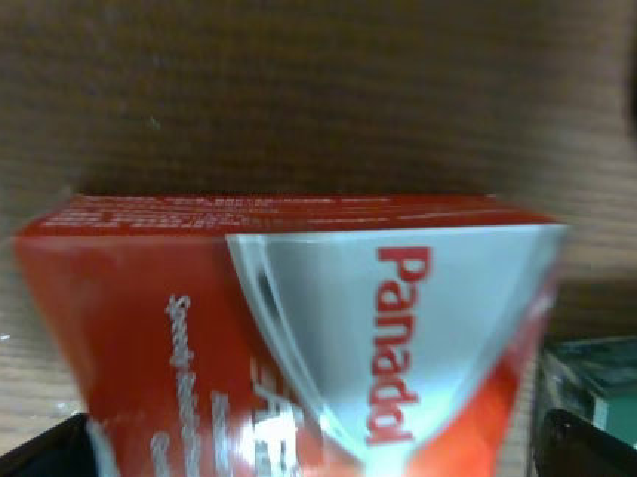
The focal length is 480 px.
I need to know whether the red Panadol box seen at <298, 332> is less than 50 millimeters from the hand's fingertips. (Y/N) Y
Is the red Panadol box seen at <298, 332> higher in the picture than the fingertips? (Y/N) Y
